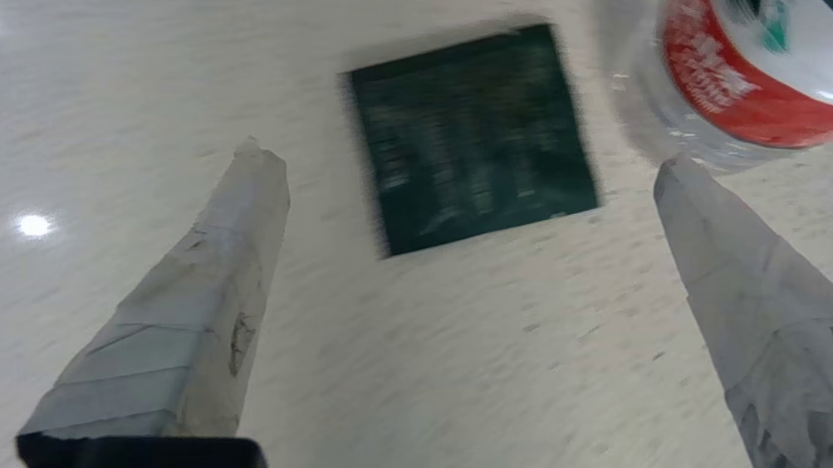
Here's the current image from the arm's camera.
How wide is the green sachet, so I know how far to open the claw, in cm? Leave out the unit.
8.2
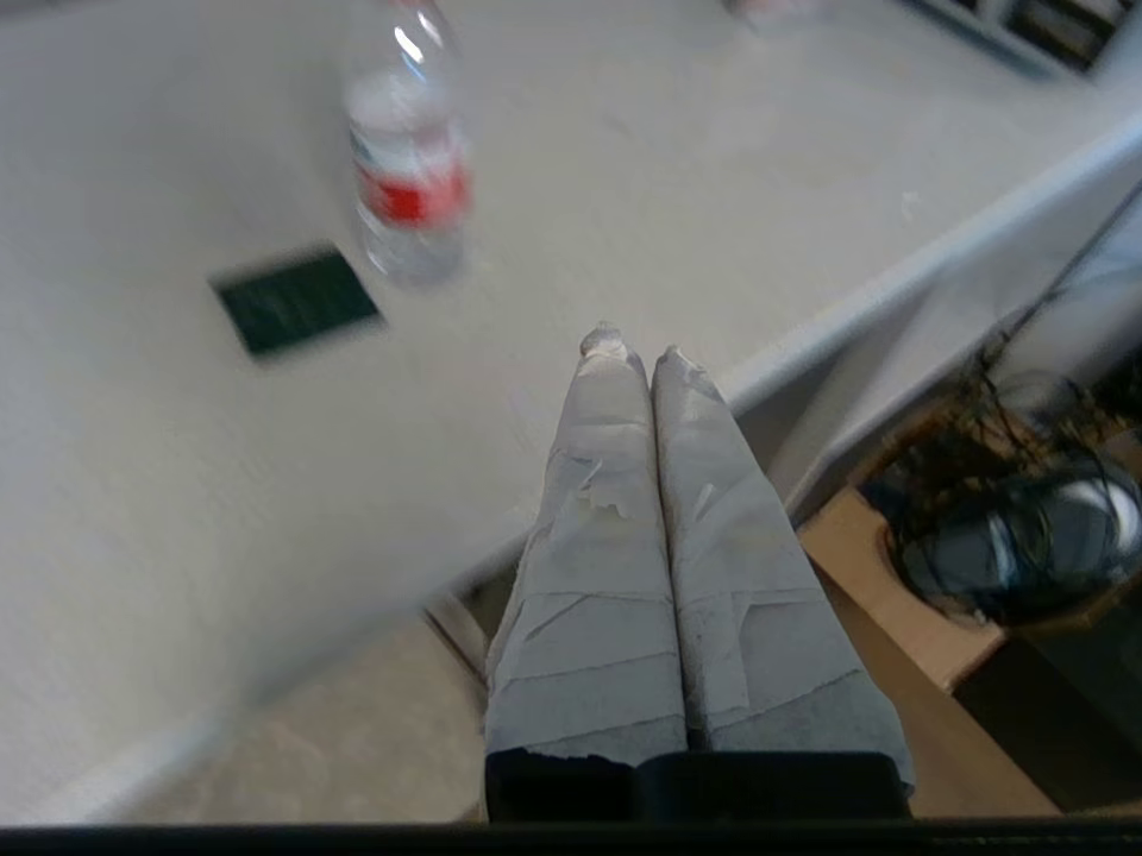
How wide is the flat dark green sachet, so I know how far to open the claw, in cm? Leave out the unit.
8.4
